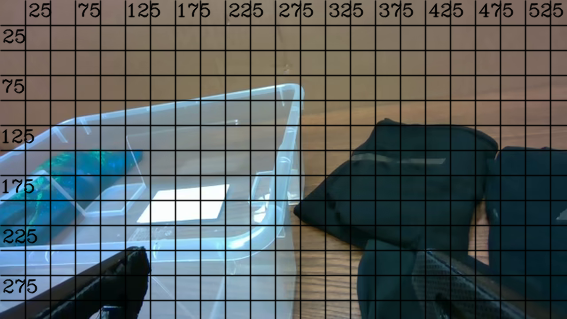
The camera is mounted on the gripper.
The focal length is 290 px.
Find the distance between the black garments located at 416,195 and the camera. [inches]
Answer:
About 11.4 in
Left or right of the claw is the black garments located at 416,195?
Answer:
Right
